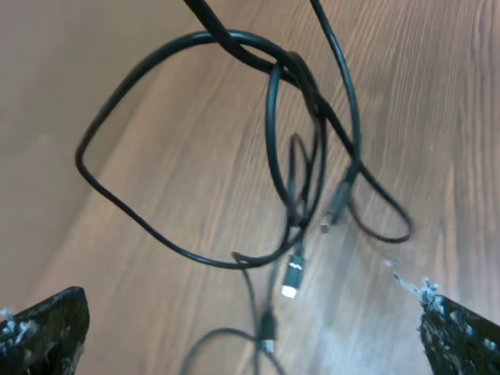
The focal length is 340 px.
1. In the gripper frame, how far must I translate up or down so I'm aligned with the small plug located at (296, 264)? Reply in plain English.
In the tool frame, the vertical correction needed to align with the small plug located at (296, 264) is 17.0 cm down.
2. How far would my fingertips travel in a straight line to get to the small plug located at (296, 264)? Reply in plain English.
The straight-line distance between the gripper tips and the small plug located at (296, 264) is 28.9 cm.
